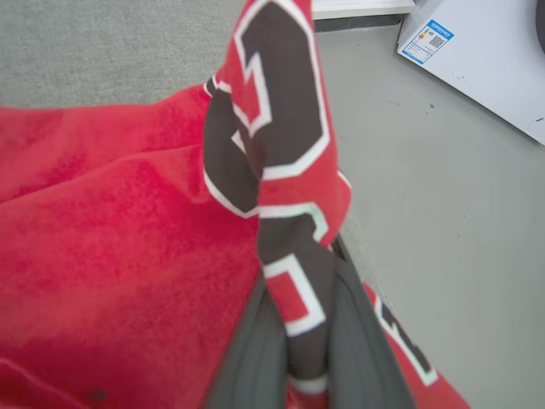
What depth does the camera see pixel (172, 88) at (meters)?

0.169

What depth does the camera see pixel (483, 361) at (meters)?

0.476

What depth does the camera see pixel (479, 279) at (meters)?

0.515

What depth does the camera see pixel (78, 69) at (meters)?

0.156

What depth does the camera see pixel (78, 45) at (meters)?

0.160

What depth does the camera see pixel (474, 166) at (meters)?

0.584

